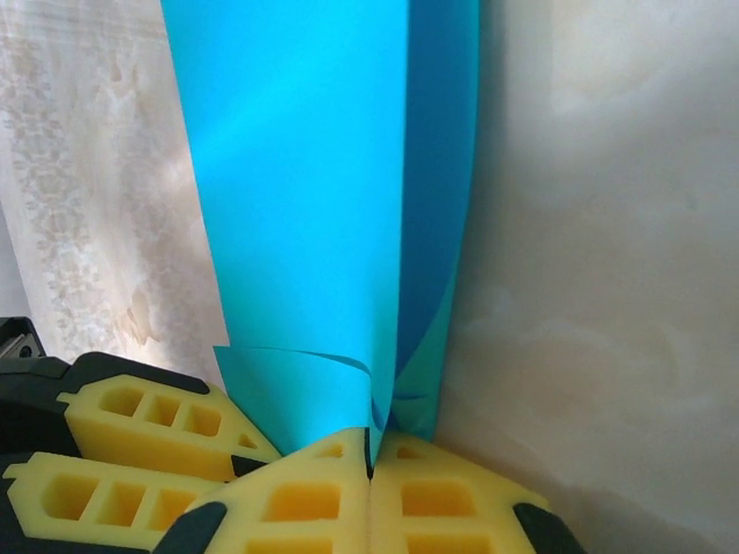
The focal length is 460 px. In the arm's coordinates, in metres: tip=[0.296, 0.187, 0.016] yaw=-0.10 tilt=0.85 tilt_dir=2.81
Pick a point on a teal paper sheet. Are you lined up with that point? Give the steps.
Teal paper sheet: at (329, 110)
Going straight down, the gripper lands at: (395, 440)
Gap right in the picture ≈ -0.015 m
Gap up in the picture ≈ 0.068 m
Picture right, in the arm's axes = (cos(yaw), sin(yaw)) = (cos(-0.10), sin(-0.10)) = (0.995, -0.100)
Picture up, in the arm's axes = (-sin(yaw), cos(yaw)) = (0.100, 0.995)
Move = gap right * picture right + gap up * picture up = -0.015 * (0.995, -0.100) + 0.068 * (0.100, 0.995) = (-0.008, 0.069) m
New position = tip + move = (0.296, 0.187) + (-0.008, 0.069) = (0.288, 0.256) m
Distance to move = sqrt((-0.008)^2 + 0.069^2) = 0.069 m
Lined up (within 0.02 m)? 0.069 >= 0.02, so no
